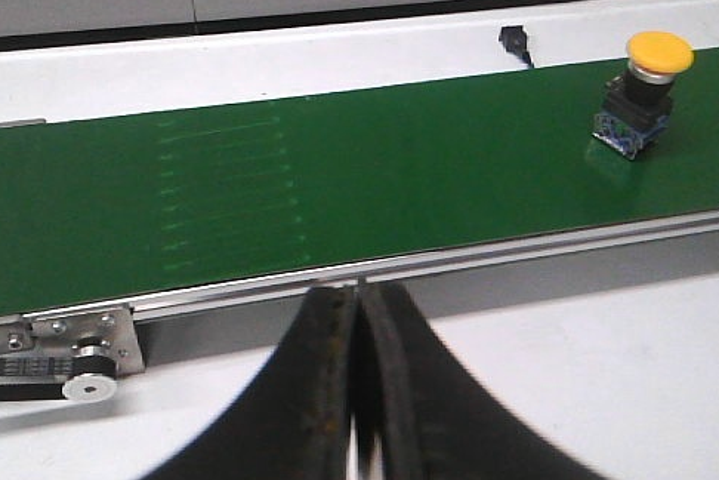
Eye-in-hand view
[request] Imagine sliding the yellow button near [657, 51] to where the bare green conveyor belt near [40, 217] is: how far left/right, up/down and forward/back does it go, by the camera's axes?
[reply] left by 353 millimeters; down by 94 millimeters; forward by 8 millimeters
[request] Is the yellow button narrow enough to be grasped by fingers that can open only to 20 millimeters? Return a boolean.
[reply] false
